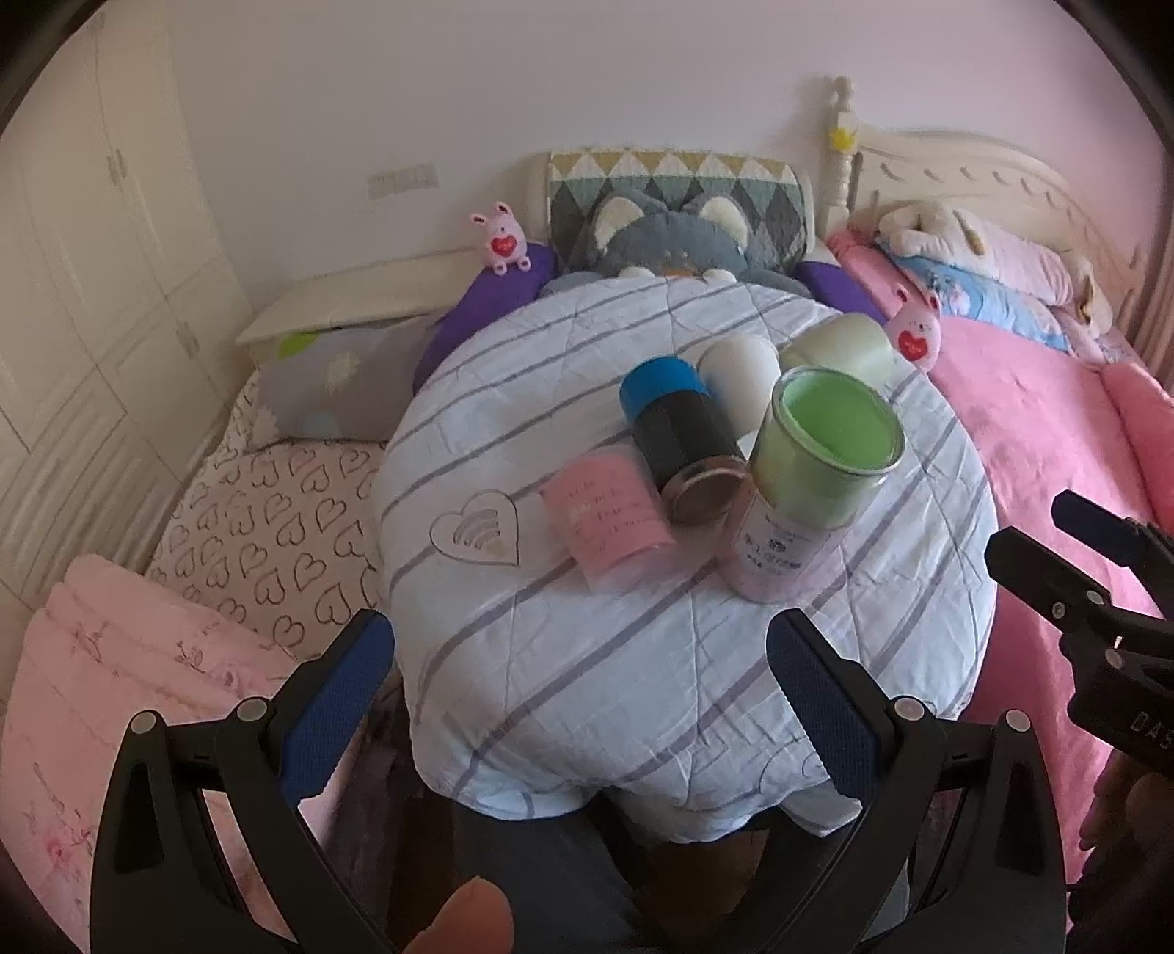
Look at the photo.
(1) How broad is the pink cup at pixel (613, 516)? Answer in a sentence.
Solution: Measured across, the pink cup at pixel (613, 516) comes to 0.059 metres.
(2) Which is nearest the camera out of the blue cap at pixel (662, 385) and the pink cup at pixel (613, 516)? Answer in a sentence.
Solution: The nearer to the camera, of the blue cap at pixel (662, 385) and the pink cup at pixel (613, 516), is the pink cup.
